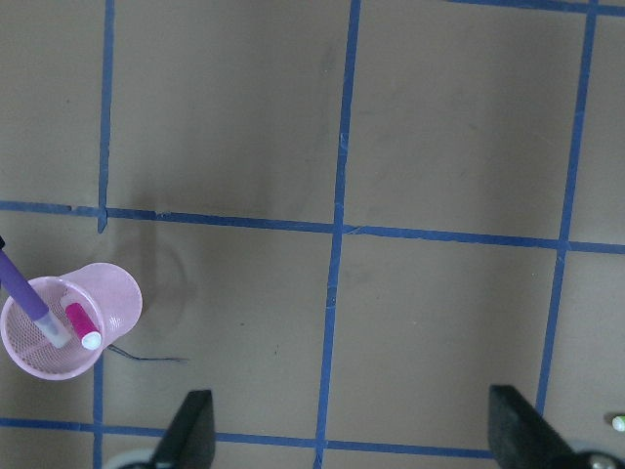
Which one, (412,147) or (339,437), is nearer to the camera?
(412,147)

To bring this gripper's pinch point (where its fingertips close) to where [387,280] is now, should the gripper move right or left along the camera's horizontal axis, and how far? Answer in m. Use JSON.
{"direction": "right", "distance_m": 0.065}

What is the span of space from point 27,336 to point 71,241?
0.111 m

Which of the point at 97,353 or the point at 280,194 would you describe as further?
the point at 280,194

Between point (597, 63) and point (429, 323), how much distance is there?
1.037 feet

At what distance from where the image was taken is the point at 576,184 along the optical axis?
47.1 cm

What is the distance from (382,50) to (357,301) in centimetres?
25.9

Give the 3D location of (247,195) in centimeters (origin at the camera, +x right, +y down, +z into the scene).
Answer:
(-7.0, -4.0, 47.3)

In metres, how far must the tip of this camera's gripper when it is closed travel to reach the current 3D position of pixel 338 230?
0.323

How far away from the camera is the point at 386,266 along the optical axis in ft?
1.579

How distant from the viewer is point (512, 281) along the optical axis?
0.483m

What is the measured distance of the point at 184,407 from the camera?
0.133m

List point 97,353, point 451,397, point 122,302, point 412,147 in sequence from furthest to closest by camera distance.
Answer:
point 451,397 > point 412,147 > point 122,302 > point 97,353

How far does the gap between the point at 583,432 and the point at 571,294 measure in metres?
0.159

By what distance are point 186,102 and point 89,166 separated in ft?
0.397

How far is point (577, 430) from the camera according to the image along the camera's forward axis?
1.645ft

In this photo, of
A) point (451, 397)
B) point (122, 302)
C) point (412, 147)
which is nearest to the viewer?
point (122, 302)

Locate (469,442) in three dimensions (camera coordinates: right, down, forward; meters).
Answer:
(0.172, 0.230, 0.503)

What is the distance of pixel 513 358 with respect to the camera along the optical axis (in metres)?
0.492

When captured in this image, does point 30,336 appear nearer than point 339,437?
Yes

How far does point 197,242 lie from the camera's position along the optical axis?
479mm

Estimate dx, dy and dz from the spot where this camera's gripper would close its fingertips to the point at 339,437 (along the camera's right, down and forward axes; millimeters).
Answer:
(16, 167, 342)

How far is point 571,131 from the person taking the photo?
465 mm

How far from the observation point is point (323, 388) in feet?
1.629

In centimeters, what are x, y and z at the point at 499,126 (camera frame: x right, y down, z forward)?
(18.9, -11.1, 46.5)

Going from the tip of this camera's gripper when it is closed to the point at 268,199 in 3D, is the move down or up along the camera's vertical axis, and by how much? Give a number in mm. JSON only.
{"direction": "up", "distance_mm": 94}

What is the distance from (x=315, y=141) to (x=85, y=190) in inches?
9.64
